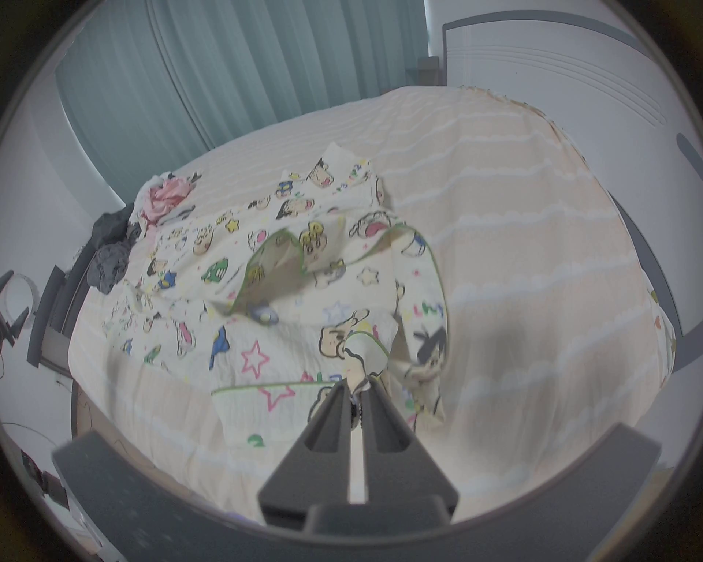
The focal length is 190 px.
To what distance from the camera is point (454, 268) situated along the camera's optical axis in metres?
0.162

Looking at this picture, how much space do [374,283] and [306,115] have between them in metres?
1.129

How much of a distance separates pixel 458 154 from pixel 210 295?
0.394 meters

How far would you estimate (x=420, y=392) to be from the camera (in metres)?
0.117

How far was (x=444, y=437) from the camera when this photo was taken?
0.340ft

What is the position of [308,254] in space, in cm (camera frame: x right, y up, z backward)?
(-4.1, 2.6, -17.8)

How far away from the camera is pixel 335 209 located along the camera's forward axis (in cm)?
20.0

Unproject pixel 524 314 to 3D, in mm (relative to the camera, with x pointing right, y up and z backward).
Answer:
(147, -28, -125)

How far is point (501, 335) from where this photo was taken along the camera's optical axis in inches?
4.89

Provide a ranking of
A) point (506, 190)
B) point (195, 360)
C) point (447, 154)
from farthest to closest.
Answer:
1. point (447, 154)
2. point (506, 190)
3. point (195, 360)

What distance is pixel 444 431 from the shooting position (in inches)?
4.15

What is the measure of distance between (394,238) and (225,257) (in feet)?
0.808

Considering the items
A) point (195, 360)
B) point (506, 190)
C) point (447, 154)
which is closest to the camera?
point (195, 360)

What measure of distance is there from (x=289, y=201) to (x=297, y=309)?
17.4 cm

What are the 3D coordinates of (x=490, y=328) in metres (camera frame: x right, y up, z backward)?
(0.113, -0.038, -0.130)

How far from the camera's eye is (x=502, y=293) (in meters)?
0.138

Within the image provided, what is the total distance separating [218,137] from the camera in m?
1.067

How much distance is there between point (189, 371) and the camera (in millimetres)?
149

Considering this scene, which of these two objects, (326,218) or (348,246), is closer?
(326,218)

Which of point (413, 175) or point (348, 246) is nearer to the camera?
point (348, 246)

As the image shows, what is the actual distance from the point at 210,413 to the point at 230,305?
0.118 metres

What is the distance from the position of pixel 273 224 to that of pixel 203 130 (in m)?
1.658

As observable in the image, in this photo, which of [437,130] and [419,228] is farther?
[437,130]
